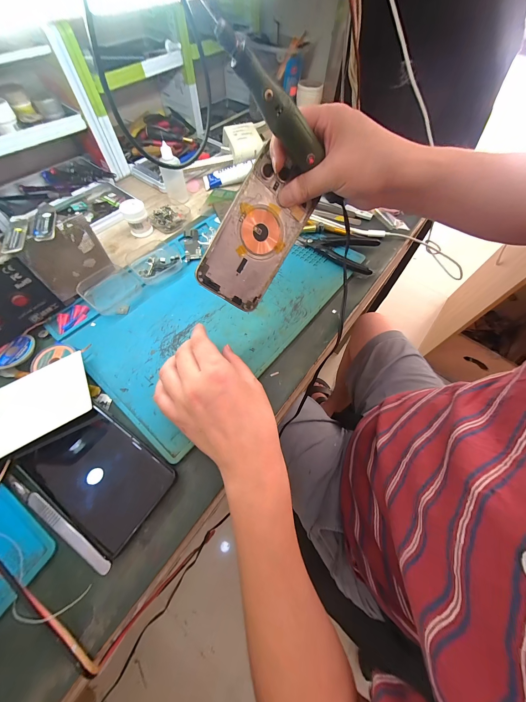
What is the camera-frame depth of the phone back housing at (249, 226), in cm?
26.0
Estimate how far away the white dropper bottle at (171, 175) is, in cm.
40.6
